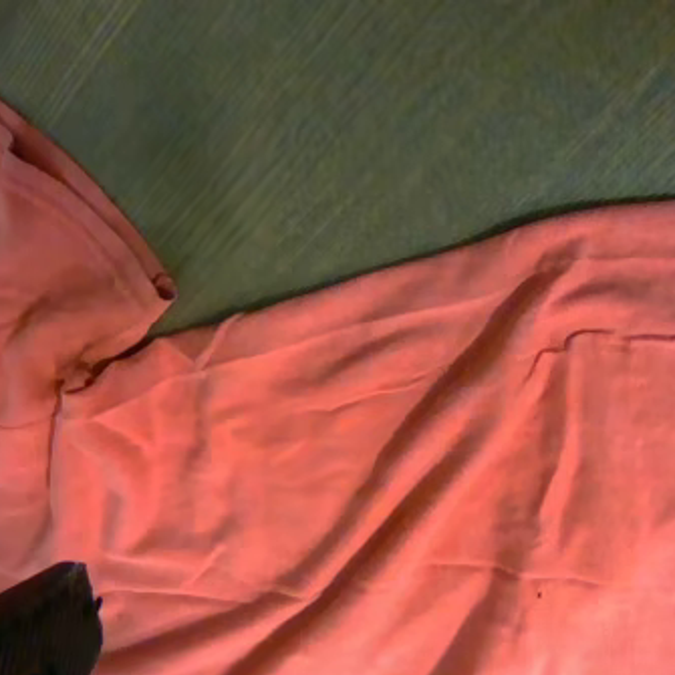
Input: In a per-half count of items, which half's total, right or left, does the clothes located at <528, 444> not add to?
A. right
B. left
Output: B.
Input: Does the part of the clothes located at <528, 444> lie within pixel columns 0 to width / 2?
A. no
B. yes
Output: A.
